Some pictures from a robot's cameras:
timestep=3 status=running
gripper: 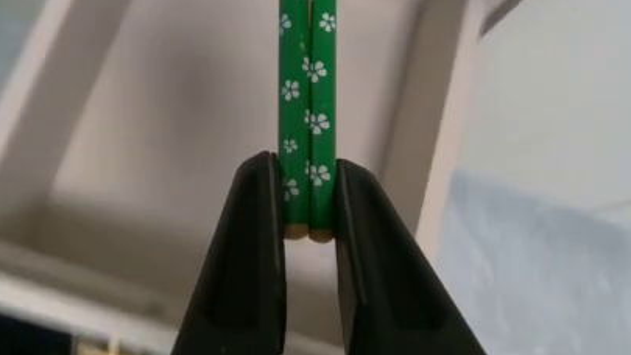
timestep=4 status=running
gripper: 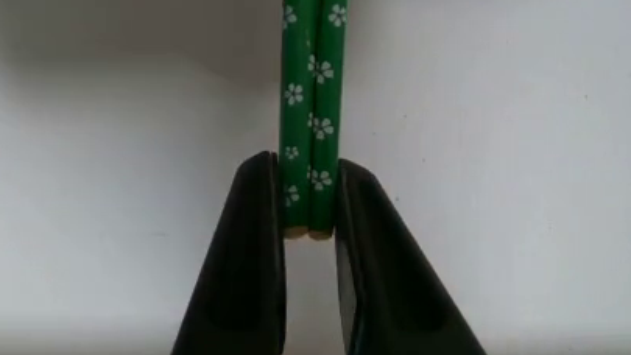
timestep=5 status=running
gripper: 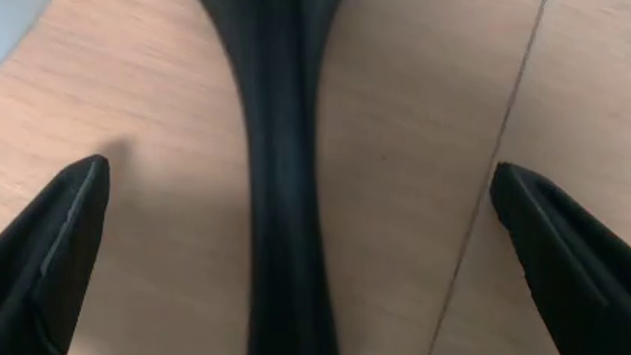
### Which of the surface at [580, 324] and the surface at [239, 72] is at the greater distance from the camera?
The surface at [239, 72].

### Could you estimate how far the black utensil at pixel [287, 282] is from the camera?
Approximately 0.127 m.

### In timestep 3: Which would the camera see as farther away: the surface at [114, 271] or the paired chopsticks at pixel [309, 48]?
The surface at [114, 271].

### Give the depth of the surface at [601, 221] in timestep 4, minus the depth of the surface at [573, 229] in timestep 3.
-0.784 m.

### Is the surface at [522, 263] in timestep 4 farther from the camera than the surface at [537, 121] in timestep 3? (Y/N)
N.

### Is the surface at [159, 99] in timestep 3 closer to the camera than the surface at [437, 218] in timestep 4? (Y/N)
N.

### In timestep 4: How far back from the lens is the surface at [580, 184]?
Approximately 0.198 m.

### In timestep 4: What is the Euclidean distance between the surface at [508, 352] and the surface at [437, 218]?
Approximately 0.090 m.

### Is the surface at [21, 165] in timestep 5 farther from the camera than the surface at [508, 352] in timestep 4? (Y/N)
N.

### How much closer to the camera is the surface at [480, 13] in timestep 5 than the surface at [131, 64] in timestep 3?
0.377 m.

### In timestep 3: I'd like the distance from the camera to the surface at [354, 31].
Approximately 0.575 m.

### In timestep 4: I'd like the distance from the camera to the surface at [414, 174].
Approximately 0.180 m.

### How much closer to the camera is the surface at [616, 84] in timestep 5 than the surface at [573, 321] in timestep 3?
0.839 m.

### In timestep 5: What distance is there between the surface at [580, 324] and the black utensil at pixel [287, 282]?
Approximately 0.063 m.

